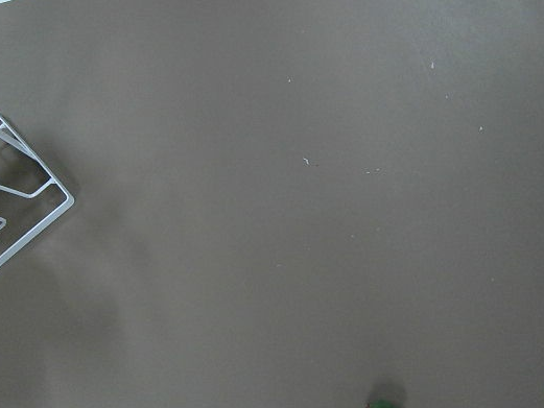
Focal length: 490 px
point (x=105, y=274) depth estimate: 17.6 in
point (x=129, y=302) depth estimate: 17.4 in
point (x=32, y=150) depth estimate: 18.6 in
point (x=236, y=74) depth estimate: 19.4 in
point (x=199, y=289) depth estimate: 17.5 in
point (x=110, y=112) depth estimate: 19.0 in
